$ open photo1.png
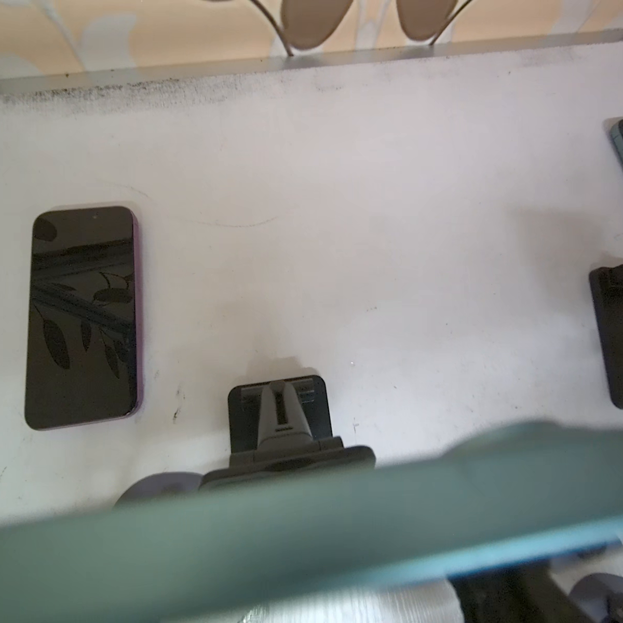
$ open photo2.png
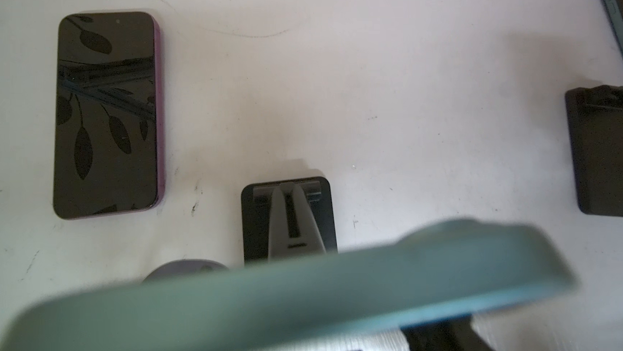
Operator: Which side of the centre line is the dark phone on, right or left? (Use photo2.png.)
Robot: Left.
